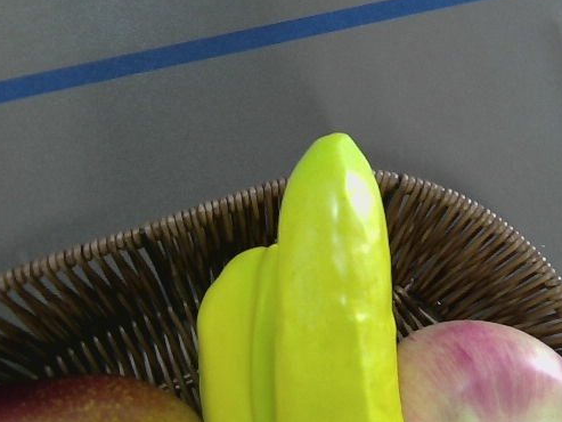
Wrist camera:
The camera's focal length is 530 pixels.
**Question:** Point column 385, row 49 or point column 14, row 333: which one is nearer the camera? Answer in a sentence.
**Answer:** It looks like point column 14, row 333 is nearer.

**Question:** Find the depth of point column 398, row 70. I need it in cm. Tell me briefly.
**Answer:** 27 cm.

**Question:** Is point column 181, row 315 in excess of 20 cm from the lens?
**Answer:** Yes.

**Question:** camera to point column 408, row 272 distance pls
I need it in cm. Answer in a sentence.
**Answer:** That's 25 cm.

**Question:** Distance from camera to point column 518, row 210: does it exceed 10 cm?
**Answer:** Yes.

